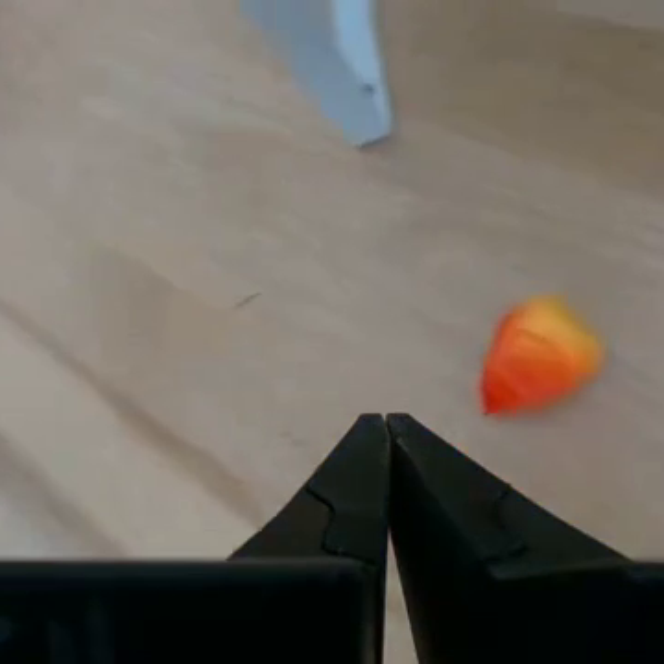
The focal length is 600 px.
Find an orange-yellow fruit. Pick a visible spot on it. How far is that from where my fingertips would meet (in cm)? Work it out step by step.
Where the fingertips would meet: at (381, 439), depth ~ 10.9 cm
Orange-yellow fruit: at (545, 358), depth ~ 15.3 cm
Forward = object depth - fingertip depth = 15.3 - 10.9 = 4.4 cm
Right of the fingertips ~ 4.6 cm
Down from the fingertips ~ -1.3 cm
Distance = sqrt(forward**2 + right**2 + down**2) = sqrt(4.4**2 + 4.6**2 + (-1.3)**2) = 6.5 cm
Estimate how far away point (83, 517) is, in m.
0.234
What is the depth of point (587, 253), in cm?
17.4
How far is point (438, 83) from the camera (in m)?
0.203
